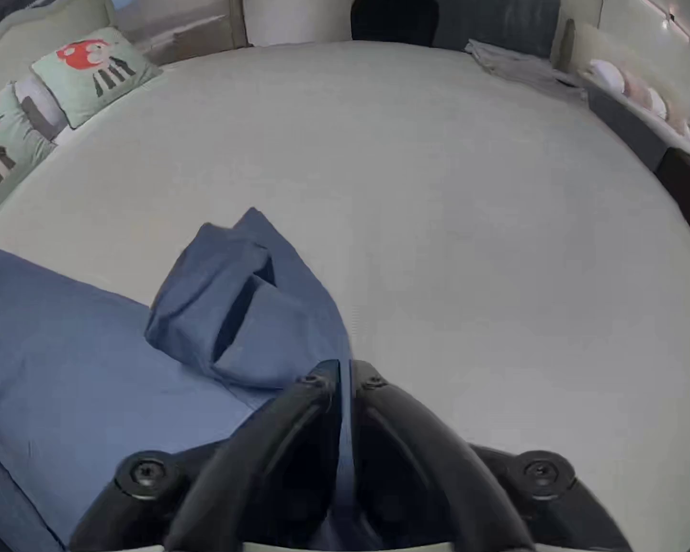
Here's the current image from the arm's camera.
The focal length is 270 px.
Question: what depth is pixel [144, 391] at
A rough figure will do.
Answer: 12 cm.

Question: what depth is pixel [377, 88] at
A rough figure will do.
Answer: 36 cm.

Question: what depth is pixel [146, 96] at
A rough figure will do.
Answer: 48 cm.

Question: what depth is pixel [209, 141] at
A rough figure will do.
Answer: 27 cm.

